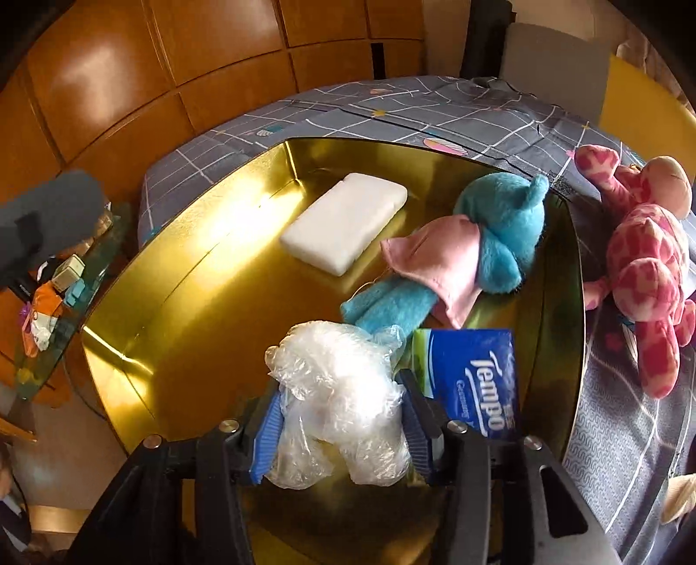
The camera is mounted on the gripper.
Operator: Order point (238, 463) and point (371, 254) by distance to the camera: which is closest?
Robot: point (238, 463)
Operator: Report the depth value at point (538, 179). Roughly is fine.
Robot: 10 cm
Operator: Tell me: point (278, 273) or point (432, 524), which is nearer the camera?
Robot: point (432, 524)
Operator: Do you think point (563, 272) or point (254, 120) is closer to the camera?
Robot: point (563, 272)
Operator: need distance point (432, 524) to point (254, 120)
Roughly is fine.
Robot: 71 cm
